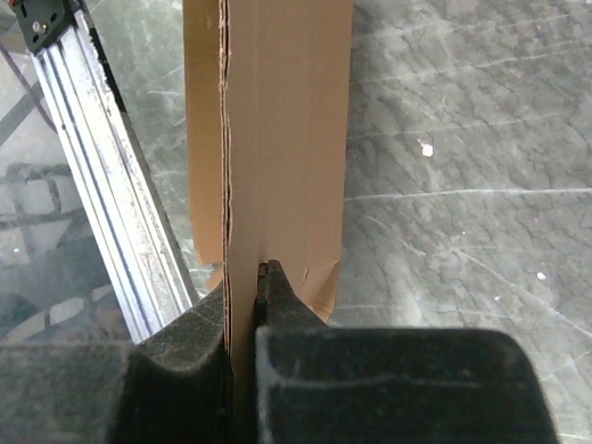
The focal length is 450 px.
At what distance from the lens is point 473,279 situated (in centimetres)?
27.9

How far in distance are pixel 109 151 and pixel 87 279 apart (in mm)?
140

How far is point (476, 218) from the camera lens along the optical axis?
274 millimetres

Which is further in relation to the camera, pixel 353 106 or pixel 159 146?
pixel 159 146

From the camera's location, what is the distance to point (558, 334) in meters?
0.261

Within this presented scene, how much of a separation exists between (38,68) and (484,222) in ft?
1.478

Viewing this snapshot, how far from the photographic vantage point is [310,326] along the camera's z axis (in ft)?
0.289

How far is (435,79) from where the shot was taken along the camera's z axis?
0.902 ft

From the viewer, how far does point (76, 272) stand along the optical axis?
1.532ft

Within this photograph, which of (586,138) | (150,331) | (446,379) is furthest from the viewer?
(150,331)

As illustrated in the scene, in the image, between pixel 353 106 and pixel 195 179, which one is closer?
pixel 353 106

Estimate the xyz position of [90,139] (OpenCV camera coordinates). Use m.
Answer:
(-0.202, -0.081, 0.428)

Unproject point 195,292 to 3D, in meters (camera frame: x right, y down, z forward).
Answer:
(-0.088, 0.061, 0.387)

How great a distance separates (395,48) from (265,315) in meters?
0.240

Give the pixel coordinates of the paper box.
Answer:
[286, 114]

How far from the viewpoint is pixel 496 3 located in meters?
0.255

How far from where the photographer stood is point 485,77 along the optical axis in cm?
26.2

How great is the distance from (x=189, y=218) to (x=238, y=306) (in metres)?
0.293
